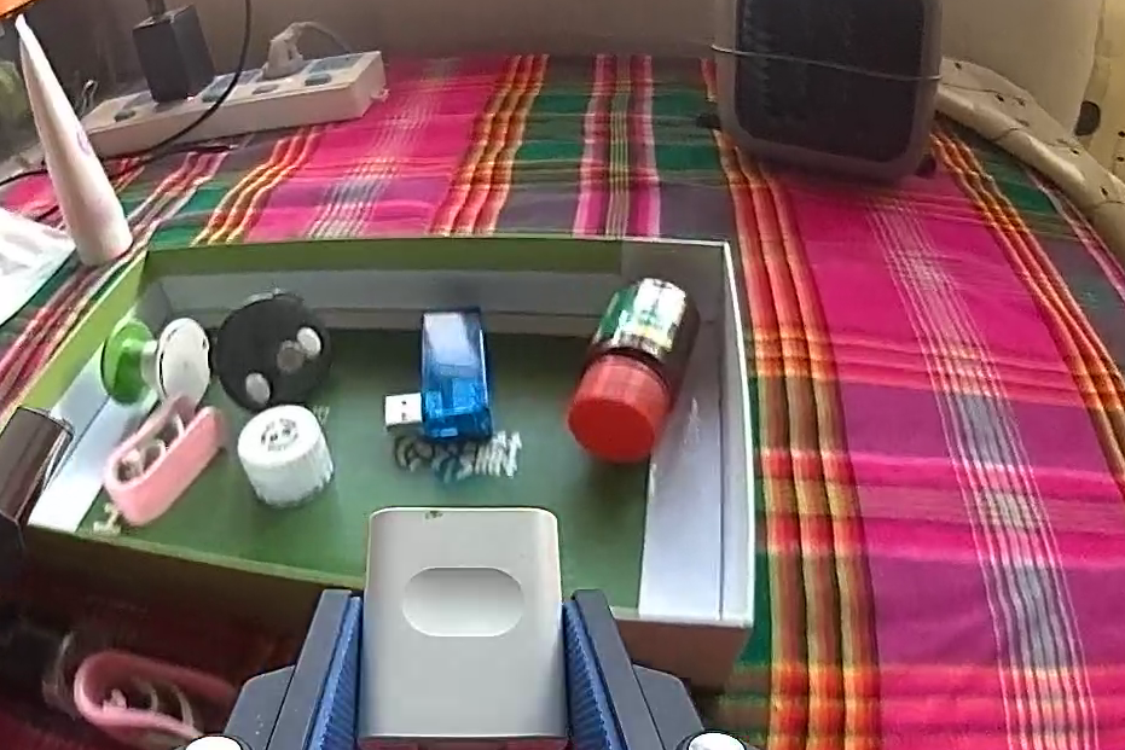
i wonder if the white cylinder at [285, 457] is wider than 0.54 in Yes
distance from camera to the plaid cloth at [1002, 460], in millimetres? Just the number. 203
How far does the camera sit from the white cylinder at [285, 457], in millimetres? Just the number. 222
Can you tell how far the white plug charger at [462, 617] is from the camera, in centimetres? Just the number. 11.3
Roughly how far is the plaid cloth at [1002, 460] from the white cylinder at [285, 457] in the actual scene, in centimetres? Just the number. 23.8
